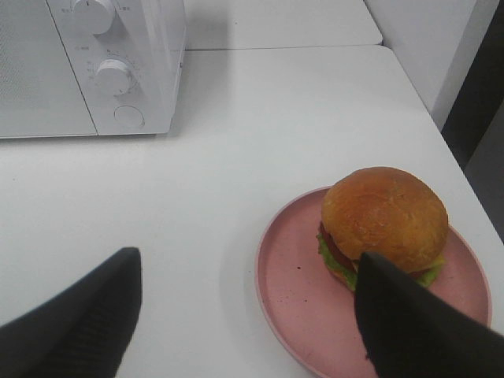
Q1. The pink plate at pixel x=307, y=305 sits on which side of the fingers, left or right?
A1. Right

Q2. please estimate depth for the burger at pixel x=380, y=210
Answer in centimetres.
A2. 30.6 centimetres

Q3. Do the fingers need to come up or go down in the wrist cam's view to aim at the pink plate at pixel x=307, y=305?
A3. Down

Q4. Give me the fingertip distance to the round button at pixel x=128, y=116. Answer in centimetres.
A4. 40.9 centimetres

